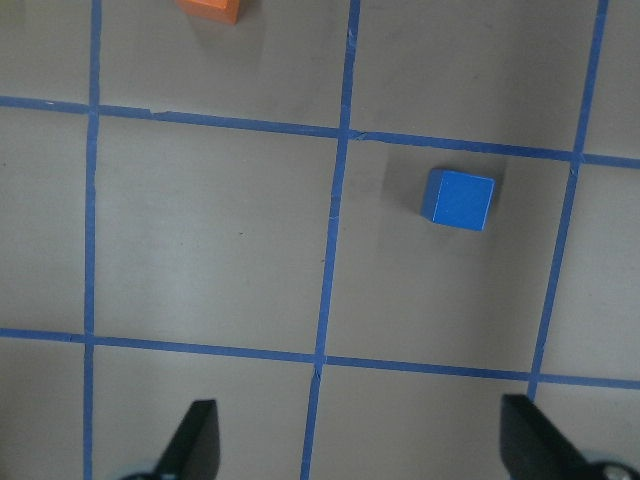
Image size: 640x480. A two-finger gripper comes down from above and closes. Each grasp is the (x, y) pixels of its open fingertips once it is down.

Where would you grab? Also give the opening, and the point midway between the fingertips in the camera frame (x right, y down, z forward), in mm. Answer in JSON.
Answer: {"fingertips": [[411, 192], [495, 203]], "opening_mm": 84, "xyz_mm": [128, -41, 454]}

